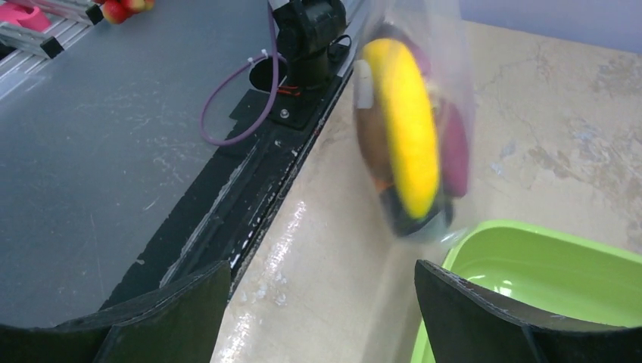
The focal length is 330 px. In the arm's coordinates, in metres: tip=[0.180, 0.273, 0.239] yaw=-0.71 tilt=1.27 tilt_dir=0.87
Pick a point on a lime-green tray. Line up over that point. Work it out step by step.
Lime-green tray: at (562, 272)
Going straight down, the gripper lands at: (329, 331)
Gap right in the image ~ 0.242 m
Gap up in the image ~ 0.046 m
Image right, in the arm's axes = (cos(yaw), sin(yaw)) = (cos(-0.71), sin(-0.71)) = (0.758, -0.652)
Image up, in the arm's axes = (-sin(yaw), cos(yaw)) = (0.652, 0.758)
Move = gap right * image right + gap up * image up = 0.242 * (0.758, -0.652) + 0.046 * (0.652, 0.758) = (0.213, -0.123) m
New position = tip + move = (0.180, 0.273) + (0.213, -0.123) = (0.393, 0.150) m
Length of the move = sqrt(0.213**2 + (-0.123)**2) = 0.246 m
Lined up to begin with (within 0.02 m)? 0.246 >= 0.02, so no
